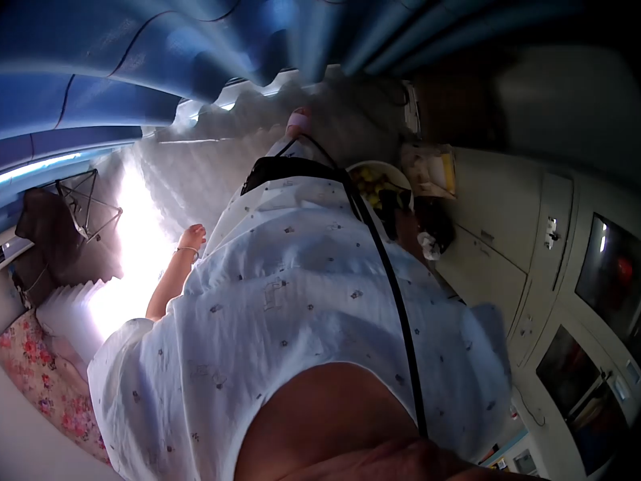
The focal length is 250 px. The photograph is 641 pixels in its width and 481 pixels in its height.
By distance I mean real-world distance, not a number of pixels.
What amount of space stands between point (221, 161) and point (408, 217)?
3.487ft

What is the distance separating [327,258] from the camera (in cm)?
25.0

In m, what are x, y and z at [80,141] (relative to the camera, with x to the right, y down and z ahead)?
(-0.957, -0.423, 0.571)

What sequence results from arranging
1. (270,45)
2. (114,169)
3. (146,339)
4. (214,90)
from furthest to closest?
(114,169) > (214,90) > (270,45) > (146,339)

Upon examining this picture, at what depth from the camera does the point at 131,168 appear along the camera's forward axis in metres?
1.18

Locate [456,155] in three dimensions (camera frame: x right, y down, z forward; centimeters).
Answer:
(74.4, -45.6, 112.9)

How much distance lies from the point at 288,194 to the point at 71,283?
8.050 ft

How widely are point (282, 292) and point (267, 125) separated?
1.22 meters

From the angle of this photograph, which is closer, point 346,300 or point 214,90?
point 346,300

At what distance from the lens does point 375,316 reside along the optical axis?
0.21 m

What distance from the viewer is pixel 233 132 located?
1.19 metres

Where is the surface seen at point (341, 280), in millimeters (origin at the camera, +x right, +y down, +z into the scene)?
(19, 36, 222)

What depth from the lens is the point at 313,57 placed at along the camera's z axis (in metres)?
0.71

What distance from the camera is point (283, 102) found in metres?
1.18

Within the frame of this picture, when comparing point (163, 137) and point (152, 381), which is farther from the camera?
point (163, 137)

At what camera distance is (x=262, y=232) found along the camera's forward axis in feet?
0.82

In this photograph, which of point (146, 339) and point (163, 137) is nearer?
point (146, 339)

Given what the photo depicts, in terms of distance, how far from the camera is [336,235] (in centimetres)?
27.8

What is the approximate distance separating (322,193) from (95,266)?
2.07 m

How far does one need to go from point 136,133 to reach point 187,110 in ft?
1.08

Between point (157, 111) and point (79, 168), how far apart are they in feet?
2.60

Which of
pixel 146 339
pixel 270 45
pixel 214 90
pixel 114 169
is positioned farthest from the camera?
pixel 114 169

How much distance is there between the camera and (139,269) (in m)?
1.38
